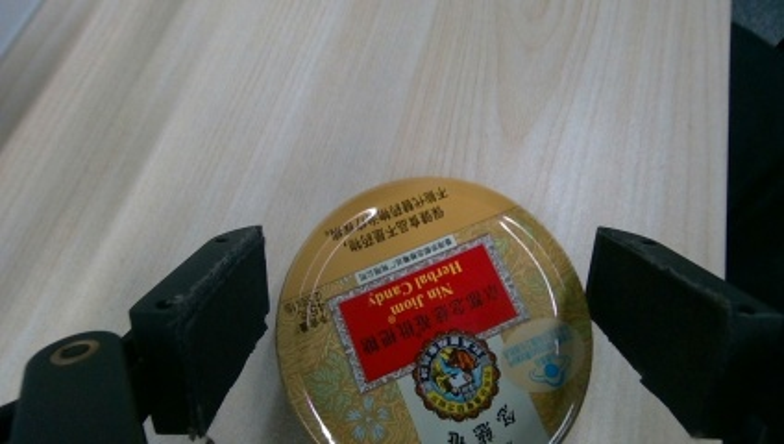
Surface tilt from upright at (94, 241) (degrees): 90°
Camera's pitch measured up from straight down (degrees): 16°
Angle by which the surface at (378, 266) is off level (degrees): 1°
